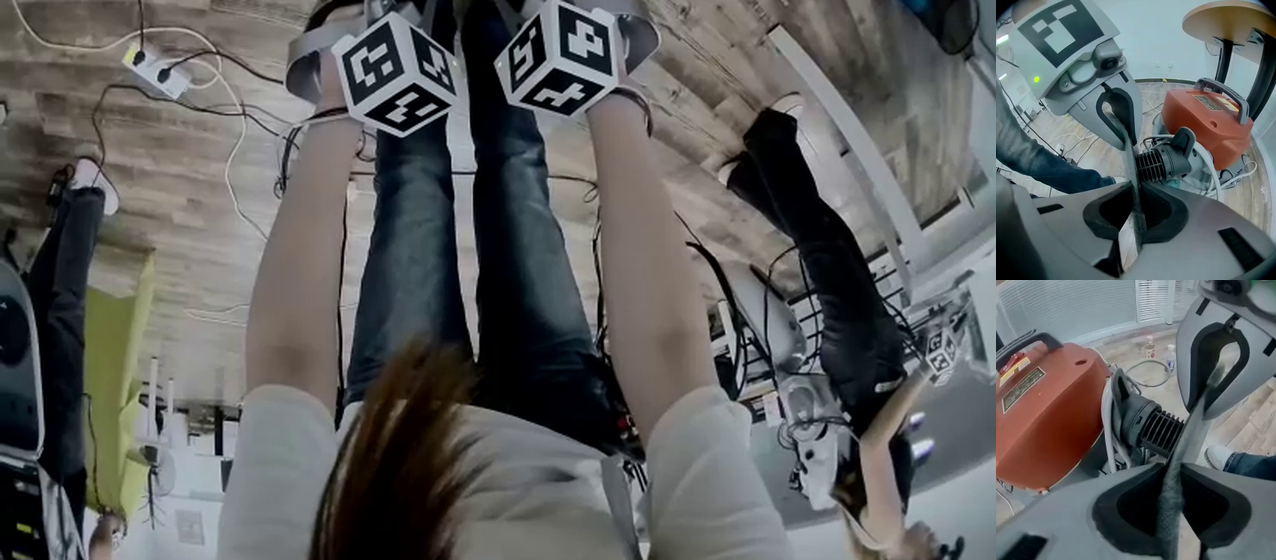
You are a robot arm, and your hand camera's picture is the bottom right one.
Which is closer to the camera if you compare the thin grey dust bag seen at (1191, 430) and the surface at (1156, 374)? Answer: The thin grey dust bag seen at (1191, 430).
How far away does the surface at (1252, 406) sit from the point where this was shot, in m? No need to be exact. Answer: 0.50 m.
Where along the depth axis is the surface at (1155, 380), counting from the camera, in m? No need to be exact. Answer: 0.69 m.
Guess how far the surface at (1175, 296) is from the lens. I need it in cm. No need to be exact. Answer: 86 cm.
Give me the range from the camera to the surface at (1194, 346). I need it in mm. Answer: 94 mm.
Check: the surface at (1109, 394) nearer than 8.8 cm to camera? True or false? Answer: False.
